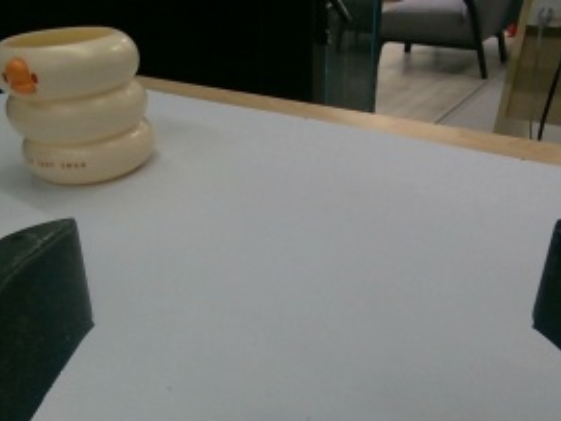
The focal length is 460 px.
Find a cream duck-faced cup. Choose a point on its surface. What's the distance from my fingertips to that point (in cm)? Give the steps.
Where the fingertips would meet: pixel (322, 276), depth ≈ 11.2 cm
Cream duck-faced cup: pixel (61, 69), depth ≈ 29.6 cm
Ahead = object depth - fingertip depth = 29.6 - 11.2 = 18.4 cm
Right of the fingertips ≈ -15.7 cm
Down from the fingertips ≈ -12.5 cm
Distance = √(ahead² + right² + down²) = √(18.4² + (-15.7)² + (-12.5)²) = 27.2 cm
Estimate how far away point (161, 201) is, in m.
0.32
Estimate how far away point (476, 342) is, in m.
0.20
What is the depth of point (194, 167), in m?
0.37
